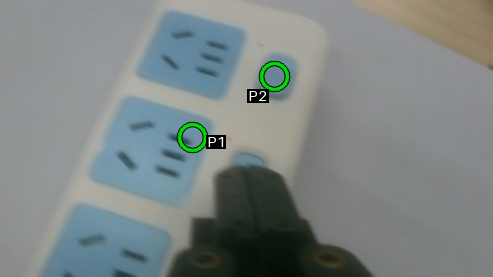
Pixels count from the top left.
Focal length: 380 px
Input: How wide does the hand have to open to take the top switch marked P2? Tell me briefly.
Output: 1.2 centimeters
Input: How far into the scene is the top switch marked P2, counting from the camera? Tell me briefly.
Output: It's roughly 14.2 centimeters from the lens.
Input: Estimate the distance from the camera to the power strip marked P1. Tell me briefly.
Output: 13.3 centimeters from the camera.
